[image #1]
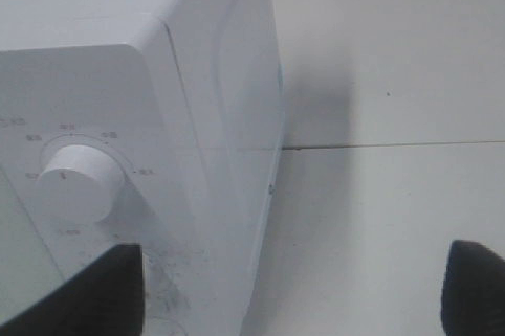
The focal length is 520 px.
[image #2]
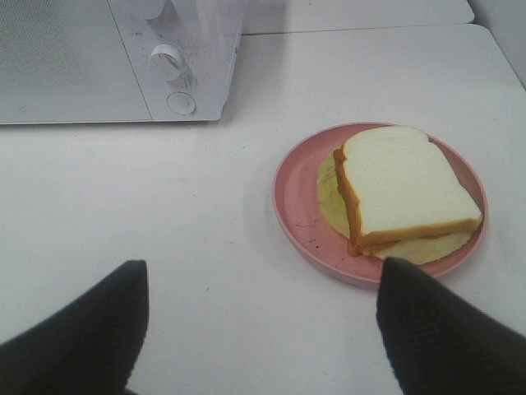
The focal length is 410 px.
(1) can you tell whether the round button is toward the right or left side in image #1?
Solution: Left
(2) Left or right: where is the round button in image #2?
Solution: Left
